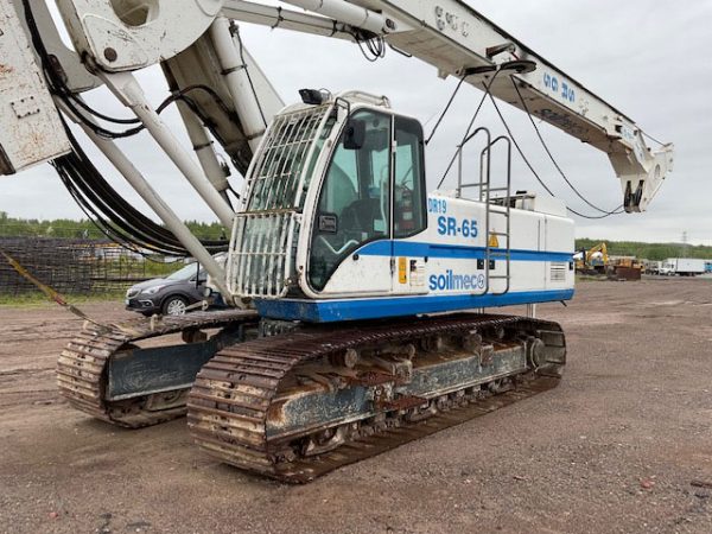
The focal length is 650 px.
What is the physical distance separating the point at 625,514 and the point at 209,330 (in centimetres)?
453

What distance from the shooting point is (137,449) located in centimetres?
580

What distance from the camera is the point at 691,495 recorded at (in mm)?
4828

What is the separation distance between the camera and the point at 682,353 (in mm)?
11961

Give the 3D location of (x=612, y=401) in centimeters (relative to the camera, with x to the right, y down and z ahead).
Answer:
(310, 163, 789)

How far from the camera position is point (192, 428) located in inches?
193

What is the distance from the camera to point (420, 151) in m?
6.30

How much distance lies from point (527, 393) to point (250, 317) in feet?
11.9

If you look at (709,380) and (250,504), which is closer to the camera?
(250,504)

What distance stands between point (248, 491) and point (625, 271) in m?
46.5

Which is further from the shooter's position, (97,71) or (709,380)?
(709,380)

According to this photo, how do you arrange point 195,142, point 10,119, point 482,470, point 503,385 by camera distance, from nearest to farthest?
1. point 10,119
2. point 482,470
3. point 195,142
4. point 503,385

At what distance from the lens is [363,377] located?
5680 millimetres

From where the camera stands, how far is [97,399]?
592 centimetres

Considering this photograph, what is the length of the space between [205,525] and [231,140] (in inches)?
143

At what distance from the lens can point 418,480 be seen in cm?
507

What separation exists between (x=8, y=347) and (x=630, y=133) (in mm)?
11097

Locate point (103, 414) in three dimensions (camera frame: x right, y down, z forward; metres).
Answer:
(-2.34, 1.37, 6.08)

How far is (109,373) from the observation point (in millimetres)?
6016

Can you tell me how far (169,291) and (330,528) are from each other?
11618 mm

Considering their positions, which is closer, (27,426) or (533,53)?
(27,426)

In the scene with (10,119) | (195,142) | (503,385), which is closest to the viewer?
(10,119)

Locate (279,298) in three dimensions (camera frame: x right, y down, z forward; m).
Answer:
(-0.61, 0.25, 5.19)
